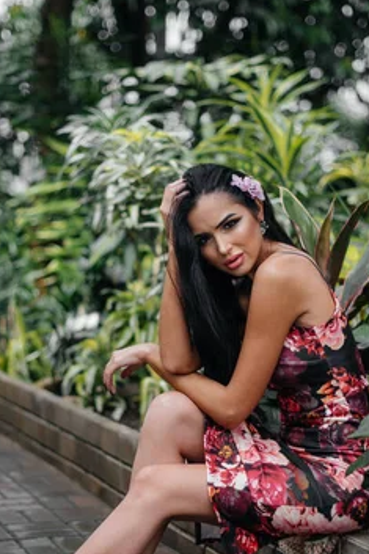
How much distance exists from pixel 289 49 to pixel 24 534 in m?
7.62

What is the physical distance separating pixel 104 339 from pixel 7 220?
2876 millimetres

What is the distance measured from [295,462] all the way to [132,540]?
19.5 inches

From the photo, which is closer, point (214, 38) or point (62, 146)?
point (62, 146)

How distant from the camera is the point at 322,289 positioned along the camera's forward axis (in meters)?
3.18

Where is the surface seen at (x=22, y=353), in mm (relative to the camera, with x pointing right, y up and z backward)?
(-959, -457, -6849)

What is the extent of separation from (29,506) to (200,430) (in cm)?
177

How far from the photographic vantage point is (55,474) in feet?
18.0

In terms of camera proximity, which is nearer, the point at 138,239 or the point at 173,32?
the point at 138,239

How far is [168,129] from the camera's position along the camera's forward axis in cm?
604

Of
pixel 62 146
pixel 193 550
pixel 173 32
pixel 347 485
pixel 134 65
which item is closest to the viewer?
pixel 347 485

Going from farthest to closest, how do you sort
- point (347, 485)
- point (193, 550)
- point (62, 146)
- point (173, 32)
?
point (173, 32)
point (62, 146)
point (193, 550)
point (347, 485)

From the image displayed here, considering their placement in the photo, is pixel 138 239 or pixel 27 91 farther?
pixel 27 91

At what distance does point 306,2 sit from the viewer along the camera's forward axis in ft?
35.1

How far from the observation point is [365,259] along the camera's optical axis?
3.71 metres

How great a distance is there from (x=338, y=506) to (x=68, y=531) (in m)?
1.68

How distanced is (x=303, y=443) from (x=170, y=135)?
2.58 metres

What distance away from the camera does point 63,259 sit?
6959mm

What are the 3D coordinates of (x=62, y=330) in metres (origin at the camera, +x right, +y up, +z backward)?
(-0.69, -0.30, -6.54)

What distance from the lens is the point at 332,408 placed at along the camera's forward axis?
318 cm

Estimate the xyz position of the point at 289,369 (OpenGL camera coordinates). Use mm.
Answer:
(291, -256, -3181)

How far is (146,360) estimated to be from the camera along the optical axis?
11.4 feet

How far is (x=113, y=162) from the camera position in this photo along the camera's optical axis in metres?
5.36
